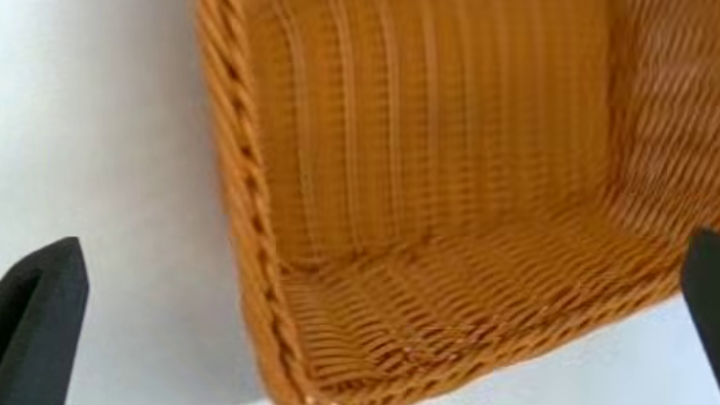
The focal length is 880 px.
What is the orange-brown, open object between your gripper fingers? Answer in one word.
Basket
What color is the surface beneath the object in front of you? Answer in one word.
White
whats closer to the camera point (605, 16) or point (567, 282)
point (567, 282)
What's the distance from my viewpoint to point (534, 336)? No need to be exact.
about 15 inches
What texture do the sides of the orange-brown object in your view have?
A woven, wicker-like texture
